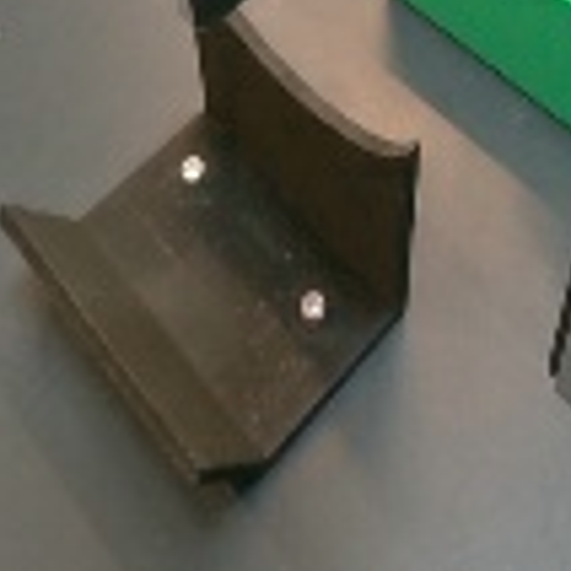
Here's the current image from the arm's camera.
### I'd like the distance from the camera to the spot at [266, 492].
12.3 inches

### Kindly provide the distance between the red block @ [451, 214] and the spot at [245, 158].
I don't see any red block in this image.

